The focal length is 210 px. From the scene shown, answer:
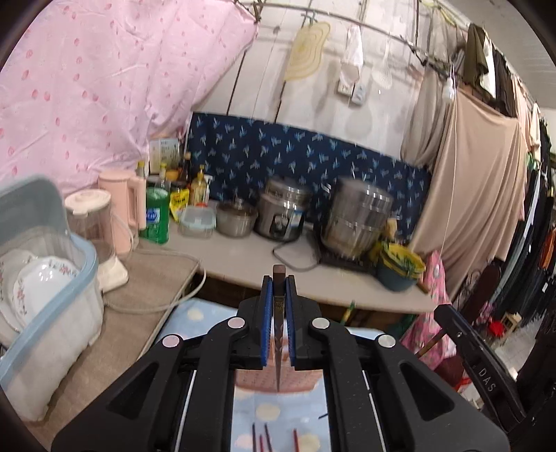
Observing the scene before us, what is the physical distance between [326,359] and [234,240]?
86.0 centimetres

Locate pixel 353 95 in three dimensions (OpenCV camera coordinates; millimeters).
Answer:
(432, -753, 1015)

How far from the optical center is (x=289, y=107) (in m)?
1.09

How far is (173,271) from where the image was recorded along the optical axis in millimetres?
573

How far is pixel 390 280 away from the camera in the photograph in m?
0.82

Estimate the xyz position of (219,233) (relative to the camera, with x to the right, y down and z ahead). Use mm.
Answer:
(-257, 36, 910)

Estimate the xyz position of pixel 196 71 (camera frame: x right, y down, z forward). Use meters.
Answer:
(-0.385, -0.718, 0.751)

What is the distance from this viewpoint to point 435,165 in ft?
3.29

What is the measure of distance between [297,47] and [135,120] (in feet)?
2.77

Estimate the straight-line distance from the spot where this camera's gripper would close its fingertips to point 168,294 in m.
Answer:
0.48

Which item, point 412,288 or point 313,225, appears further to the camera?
point 313,225

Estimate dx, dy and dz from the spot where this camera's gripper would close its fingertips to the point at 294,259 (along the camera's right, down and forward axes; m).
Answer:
(0.066, 0.108, 0.752)

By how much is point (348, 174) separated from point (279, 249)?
1.872ft

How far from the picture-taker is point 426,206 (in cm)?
103.1

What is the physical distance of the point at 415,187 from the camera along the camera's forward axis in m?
1.06

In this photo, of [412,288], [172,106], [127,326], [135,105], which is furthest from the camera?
[412,288]

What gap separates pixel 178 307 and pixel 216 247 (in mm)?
318

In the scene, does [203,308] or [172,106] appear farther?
[172,106]

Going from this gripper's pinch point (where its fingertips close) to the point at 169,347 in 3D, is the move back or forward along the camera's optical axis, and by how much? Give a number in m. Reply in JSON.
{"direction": "back", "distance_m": 0.073}

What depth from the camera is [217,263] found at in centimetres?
72.2

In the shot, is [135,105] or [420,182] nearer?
[135,105]

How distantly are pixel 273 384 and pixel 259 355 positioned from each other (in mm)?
406

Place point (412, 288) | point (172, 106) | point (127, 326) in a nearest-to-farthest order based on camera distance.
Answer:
point (127, 326), point (172, 106), point (412, 288)

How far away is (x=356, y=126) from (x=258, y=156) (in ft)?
2.02

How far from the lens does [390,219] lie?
0.97m

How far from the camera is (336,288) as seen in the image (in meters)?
0.77

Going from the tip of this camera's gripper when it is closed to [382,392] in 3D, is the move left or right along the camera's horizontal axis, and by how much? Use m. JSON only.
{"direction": "right", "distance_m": 0.032}
